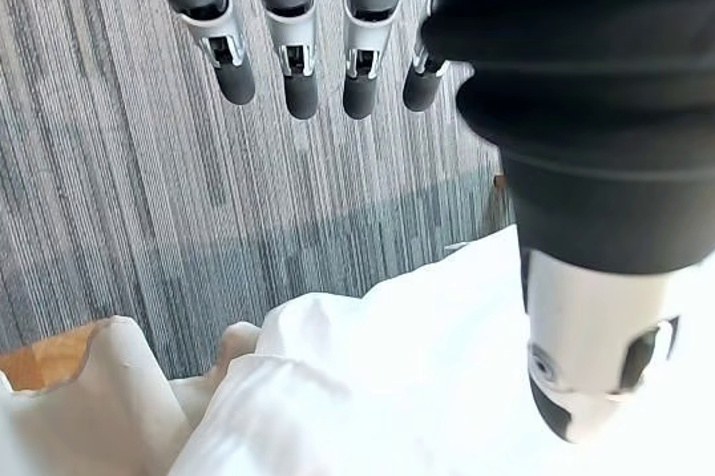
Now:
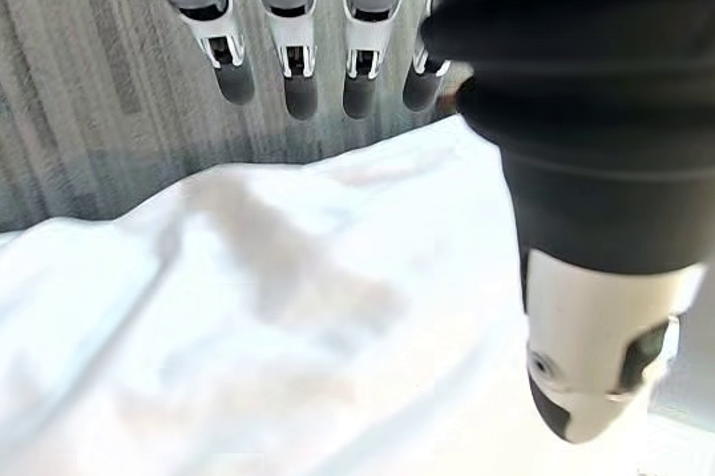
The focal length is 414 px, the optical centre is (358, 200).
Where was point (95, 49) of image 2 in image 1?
[195, 155]
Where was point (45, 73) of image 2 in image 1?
[153, 177]
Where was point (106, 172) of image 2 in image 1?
[193, 261]
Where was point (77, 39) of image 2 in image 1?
[182, 147]
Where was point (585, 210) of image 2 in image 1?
on the gripper
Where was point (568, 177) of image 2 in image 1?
on the gripper
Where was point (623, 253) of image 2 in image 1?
on the gripper
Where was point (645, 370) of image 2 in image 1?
on the gripper
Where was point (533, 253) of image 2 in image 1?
on the gripper
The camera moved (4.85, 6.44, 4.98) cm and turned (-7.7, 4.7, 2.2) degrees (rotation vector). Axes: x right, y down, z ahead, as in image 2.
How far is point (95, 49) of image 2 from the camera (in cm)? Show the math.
In image 1: (195, 155)
Lens distortion: small
Without the rotation = (195, 155) rotated by (7.7, -4.7, -2.2) degrees = (147, 102)
Parallax in y = 102 − 49 = 53 px
Pixels from centre = 102 − 200 = -98 px
Depth = (focal length × move down − pixels from centre × move ahead) ÷ parallax = (414 × 6.44 − (-98) × 4.98) ÷ 53 = (2666.16 − (-488.04)) ÷ 53 = 3154.2 ÷ 53 = 59.5 cm
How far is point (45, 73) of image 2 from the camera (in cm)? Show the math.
In image 1: (153, 177)
Lens distortion: small
Without the rotation = (153, 177) rotated by (7.7, -4.7, -2.2) degrees = (103, 127)
Parallax in x = 103 − 45 = 58 px
Pixels from centre = 103 − 358 = -255 px
Depth = (focal length × move right − pixels from centre × move ahead) ÷ parallax = (414 × 4.85 − (-255) × 4.98) ÷ 58 = (2007.9 − (-1269.9)) ÷ 58 = 3277.8 ÷ 58 = 56.5 cm
